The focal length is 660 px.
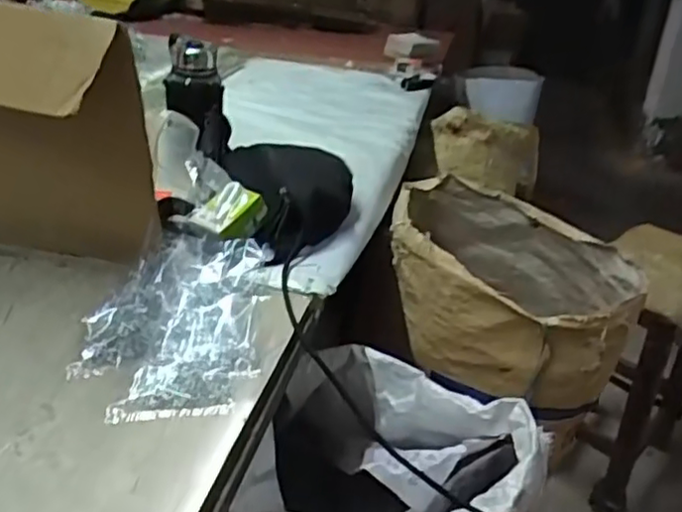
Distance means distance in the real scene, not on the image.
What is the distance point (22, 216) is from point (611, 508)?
1.353m

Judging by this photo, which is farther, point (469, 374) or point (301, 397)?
point (469, 374)

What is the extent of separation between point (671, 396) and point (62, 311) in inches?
56.31

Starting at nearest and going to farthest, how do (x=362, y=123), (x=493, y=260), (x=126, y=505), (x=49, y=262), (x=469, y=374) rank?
(x=126, y=505), (x=49, y=262), (x=469, y=374), (x=493, y=260), (x=362, y=123)

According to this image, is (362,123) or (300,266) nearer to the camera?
(300,266)

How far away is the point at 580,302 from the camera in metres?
1.104

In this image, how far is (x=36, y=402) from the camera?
513 millimetres

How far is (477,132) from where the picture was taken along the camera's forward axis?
1.682 m

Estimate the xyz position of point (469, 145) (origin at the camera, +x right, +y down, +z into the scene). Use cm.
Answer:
(32.4, -27.9, 166.4)

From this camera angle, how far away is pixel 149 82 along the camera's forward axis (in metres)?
1.231

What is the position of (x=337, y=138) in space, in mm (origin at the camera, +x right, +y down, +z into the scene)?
(-7, -225, 1263)

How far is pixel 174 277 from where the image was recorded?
0.661 meters

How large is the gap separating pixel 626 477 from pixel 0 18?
4.998 ft

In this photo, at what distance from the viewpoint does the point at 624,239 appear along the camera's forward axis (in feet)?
4.695

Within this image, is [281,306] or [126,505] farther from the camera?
[281,306]

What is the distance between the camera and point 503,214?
114.0 cm

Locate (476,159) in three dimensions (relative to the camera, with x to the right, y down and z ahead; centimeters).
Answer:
(34.9, -24.9, 170.2)

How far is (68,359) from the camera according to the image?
55.8 centimetres

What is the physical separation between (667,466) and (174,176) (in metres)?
1.335

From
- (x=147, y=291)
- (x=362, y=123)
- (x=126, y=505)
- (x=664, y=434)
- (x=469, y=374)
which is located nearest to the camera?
(x=126, y=505)

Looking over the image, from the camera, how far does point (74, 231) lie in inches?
27.22

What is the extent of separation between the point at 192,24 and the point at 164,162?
178.0cm

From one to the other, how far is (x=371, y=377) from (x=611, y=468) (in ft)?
3.279
